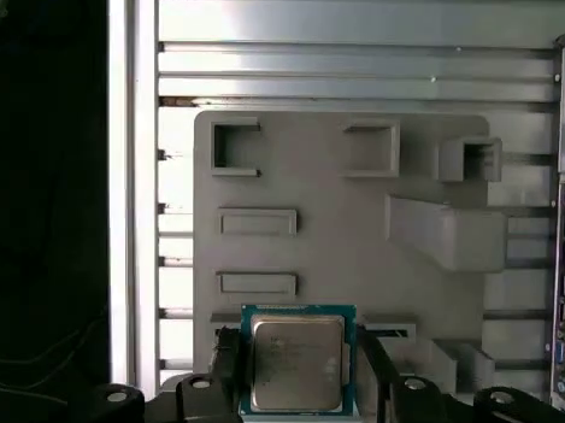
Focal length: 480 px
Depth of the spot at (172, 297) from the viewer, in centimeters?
36.3 cm
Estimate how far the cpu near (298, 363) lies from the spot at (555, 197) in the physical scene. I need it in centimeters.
29.0 cm
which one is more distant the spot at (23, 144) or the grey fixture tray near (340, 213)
the spot at (23, 144)
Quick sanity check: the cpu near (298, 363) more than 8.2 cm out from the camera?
yes
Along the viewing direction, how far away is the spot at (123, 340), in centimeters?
36.2 cm
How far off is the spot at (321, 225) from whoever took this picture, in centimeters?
35.4 cm
